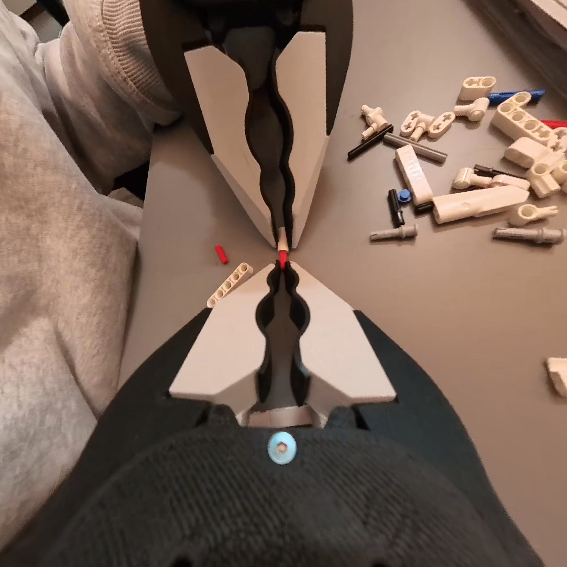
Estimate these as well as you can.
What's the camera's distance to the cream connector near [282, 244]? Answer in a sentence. The cream connector near [282, 244] sits about 15.5 cm away.
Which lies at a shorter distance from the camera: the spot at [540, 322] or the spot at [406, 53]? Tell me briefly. Closer: the spot at [540, 322]
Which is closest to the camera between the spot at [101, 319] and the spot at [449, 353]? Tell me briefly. The spot at [449, 353], it seems.
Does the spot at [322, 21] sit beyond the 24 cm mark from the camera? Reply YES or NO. NO
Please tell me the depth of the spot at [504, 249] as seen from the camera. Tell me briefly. Somewhere near 12.0 cm.
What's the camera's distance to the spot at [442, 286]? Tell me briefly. 12.5 cm.
